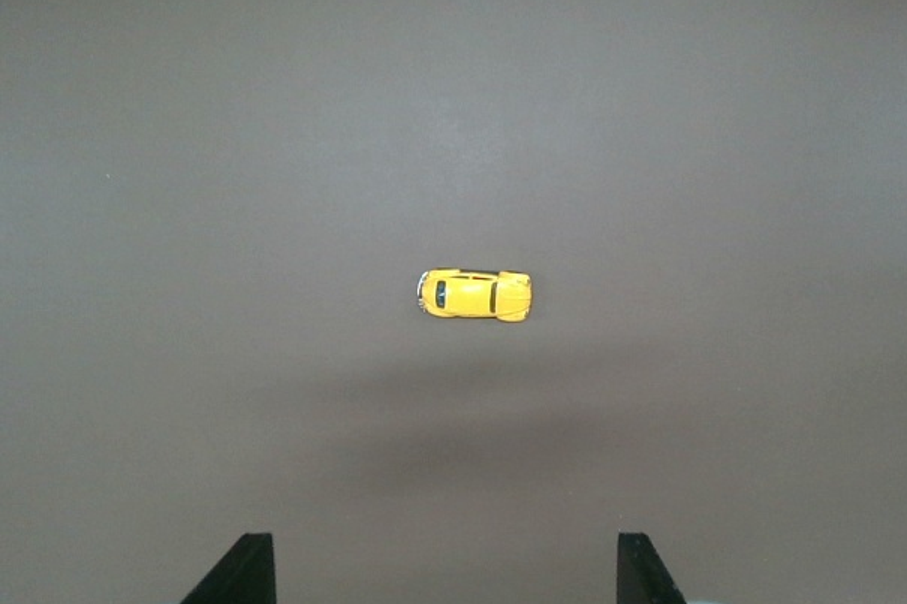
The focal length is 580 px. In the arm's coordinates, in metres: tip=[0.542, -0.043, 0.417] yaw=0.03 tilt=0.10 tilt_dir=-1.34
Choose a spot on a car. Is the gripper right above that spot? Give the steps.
Car: pixel (473, 296)
Spot straight below the gripper: (466, 315)
Gap right in the picture ≈ 0.008 m
Gap up in the picture ≈ 0.018 m
Picture right, in the arm's axes = (cos(yaw), sin(yaw)) = (cos(0.03), sin(0.03)) = (1.000, 0.030)
Picture up, in the arm's axes = (-sin(yaw), cos(yaw)) = (-0.030, 1.000)
Move = gap right × picture right + gap up × picture up = 0.008 × (1.000, 0.030) + 0.018 × (-0.030, 1.000) = (0.007, 0.018) m
Target = tip + move = (0.542, -0.043) + (0.007, 0.018) = (0.549, -0.025) m
Distance to move = √(0.007² + 0.018²) = 0.019 m
Lined up (within 0.02 m)? 0.019 < 0.02, so yes
